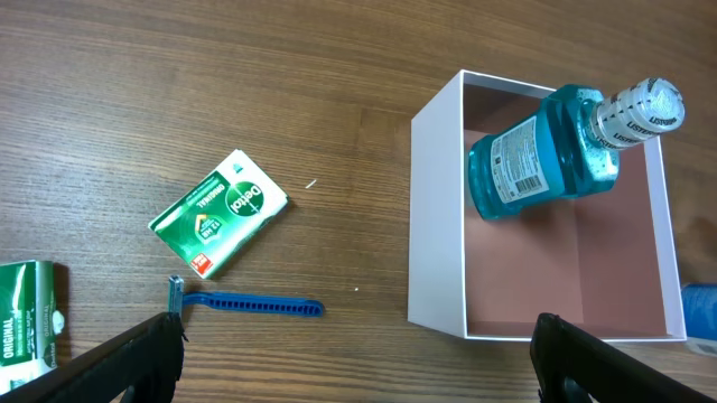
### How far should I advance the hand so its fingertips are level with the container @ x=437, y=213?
176 millimeters

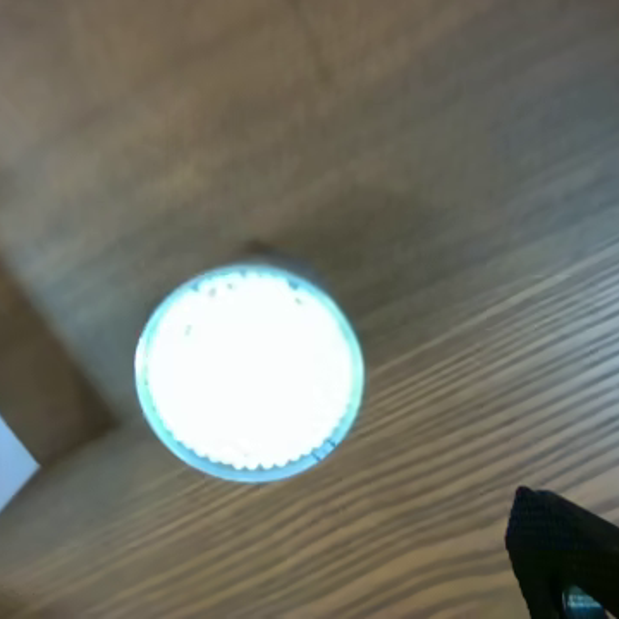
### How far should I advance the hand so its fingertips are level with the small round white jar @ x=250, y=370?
97 millimeters

